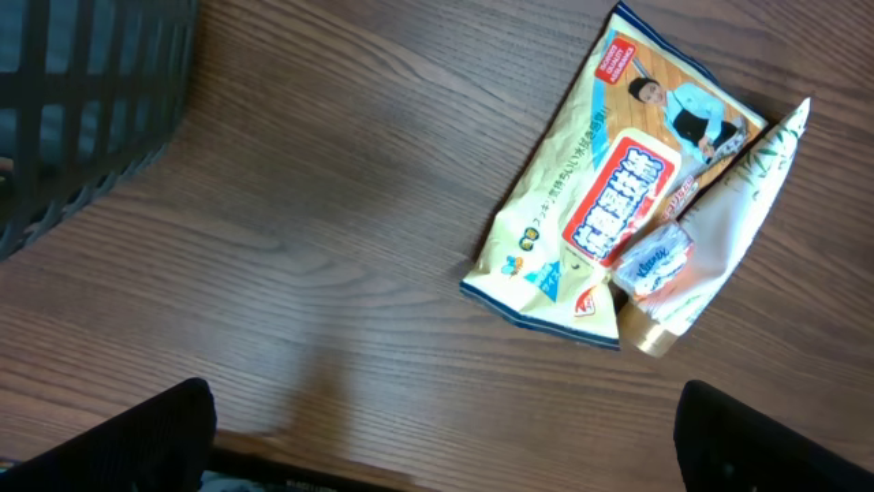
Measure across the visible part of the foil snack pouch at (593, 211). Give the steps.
True size ≈ 23.6 cm
Edges: (518, 326), (693, 61)
Size in pixels = √((693 − 518)² + (326 − 61)²) = 318 px
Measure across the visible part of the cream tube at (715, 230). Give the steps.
True size ≈ 21.1 cm
Edges: (640, 347), (795, 109)
Size in pixels = √((795 − 640)² + (347 − 109)²) = 284 px
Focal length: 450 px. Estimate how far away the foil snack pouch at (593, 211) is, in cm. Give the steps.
Depth = focal length × true size / size in pixels = 450 × 23.6 / 318 = 33.4 cm
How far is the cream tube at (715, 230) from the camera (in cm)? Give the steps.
Depth = focal length × true size / size in pixels = 450 × 21.1 / 284 = 33.4 cm
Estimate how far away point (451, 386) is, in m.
0.395
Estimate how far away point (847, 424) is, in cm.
46.5
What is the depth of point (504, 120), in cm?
32.4
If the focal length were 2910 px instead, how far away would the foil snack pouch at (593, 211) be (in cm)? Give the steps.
Depth = focal length × true size / size in pixels = 2910 × 23.6 / 318 = 216.0 cm
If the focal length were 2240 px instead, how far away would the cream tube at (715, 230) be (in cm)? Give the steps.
Depth = focal length × true size / size in pixels = 2240 × 21.1 / 284 = 166.4 cm
